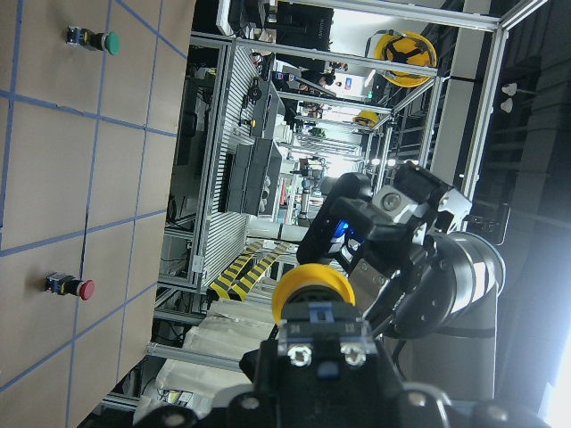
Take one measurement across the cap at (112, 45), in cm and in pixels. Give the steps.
True size ≈ 3.6 cm
Edges: (112, 32), (112, 54)
Size in pixels = 54 - 32 = 22 px
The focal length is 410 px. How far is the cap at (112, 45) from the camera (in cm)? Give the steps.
Distance from the camera = focal length * true size / size in pixels = 410 * 3.6 / 22 = 67.1 cm
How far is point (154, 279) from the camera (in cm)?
133.6
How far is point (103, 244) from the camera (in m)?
0.956
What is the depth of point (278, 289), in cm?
19.0
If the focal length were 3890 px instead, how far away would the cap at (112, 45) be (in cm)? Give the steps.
Distance from the camera = focal length * true size / size in pixels = 3890 * 3.6 / 22 = 636.5 cm
